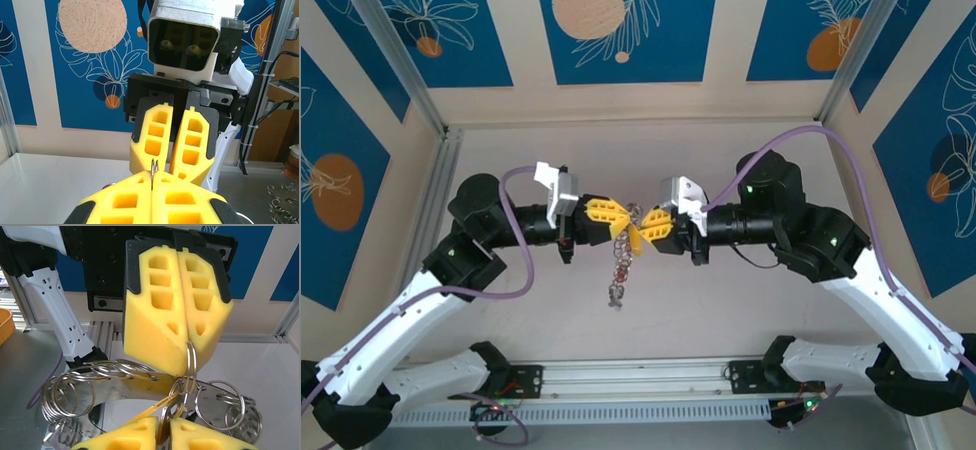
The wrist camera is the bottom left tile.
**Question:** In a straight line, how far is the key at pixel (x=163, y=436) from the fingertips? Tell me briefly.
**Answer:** The key at pixel (x=163, y=436) sits 0.7 cm from the gripper's fingertips.

